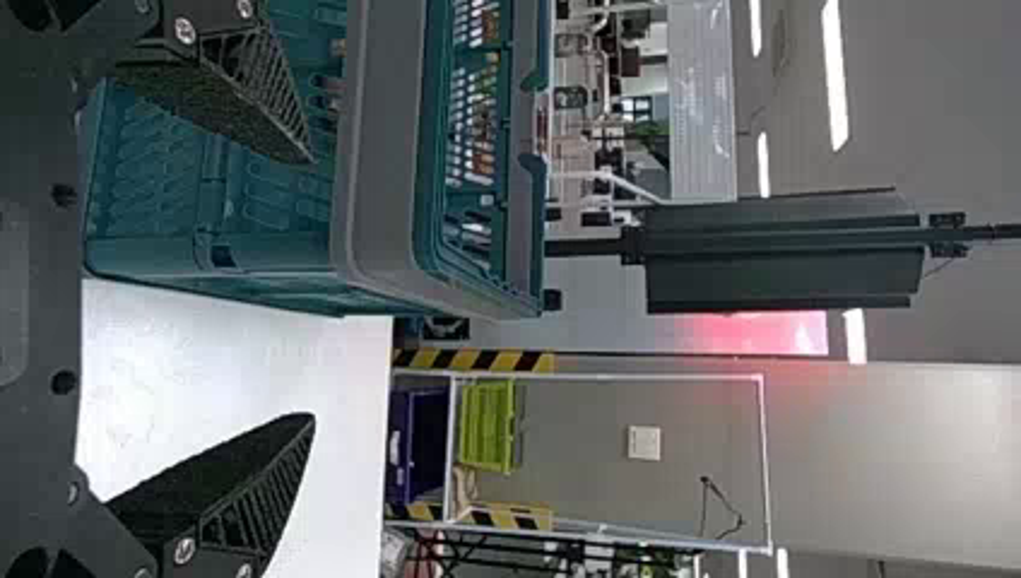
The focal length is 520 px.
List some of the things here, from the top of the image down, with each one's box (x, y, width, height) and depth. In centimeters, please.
1. teal plastic crate: [84, 0, 458, 315]; 31.7 cm
2. teal plastic crate: [332, 0, 219, 320]; 58.8 cm
3. green plastic crate: [458, 381, 60, 93]; 191.4 cm
4. dark blue plastic crate: [385, 390, 65, 116]; 199.8 cm

